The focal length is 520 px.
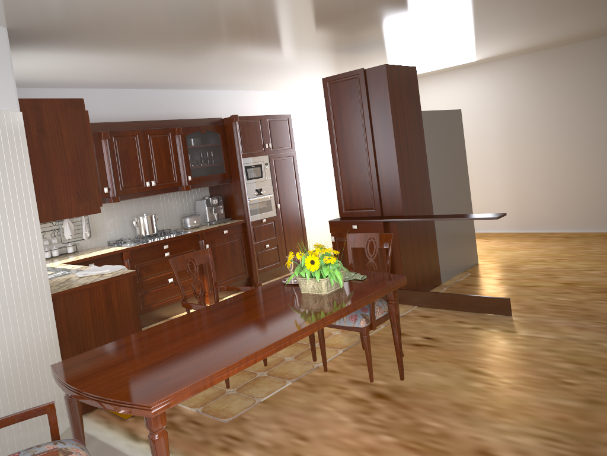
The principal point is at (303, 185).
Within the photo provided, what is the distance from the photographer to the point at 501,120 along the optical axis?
24.5ft

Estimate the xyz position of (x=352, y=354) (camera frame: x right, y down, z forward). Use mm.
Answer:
(355, 1219, 3806)

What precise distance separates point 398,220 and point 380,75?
52.5 inches

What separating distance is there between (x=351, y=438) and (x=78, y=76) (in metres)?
3.87

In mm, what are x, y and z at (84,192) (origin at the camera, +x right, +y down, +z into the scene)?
(-1458, 44, 3488)

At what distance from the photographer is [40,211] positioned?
10.7ft

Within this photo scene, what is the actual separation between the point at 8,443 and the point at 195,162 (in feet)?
11.5

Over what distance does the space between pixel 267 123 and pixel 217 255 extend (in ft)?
5.85

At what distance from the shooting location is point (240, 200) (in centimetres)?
617

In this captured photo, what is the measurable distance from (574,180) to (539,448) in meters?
5.32

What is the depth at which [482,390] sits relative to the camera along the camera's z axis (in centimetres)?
301

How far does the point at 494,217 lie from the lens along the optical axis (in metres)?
4.07

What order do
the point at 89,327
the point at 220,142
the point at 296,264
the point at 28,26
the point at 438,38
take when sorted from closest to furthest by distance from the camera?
the point at 296,264, the point at 28,26, the point at 89,327, the point at 438,38, the point at 220,142

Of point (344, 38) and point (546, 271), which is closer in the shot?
point (344, 38)

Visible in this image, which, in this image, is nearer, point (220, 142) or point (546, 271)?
point (546, 271)

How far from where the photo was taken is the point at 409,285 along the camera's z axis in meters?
4.82

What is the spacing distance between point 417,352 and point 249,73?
3.53 meters

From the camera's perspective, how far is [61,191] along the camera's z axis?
133 inches

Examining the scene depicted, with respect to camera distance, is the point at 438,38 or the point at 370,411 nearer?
the point at 370,411

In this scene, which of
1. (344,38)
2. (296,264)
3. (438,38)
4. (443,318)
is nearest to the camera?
(296,264)

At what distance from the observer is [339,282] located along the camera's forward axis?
8.46ft

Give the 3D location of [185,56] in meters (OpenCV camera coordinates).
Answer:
(-1.02, -1.12, 4.54)

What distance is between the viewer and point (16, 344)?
9.47 ft
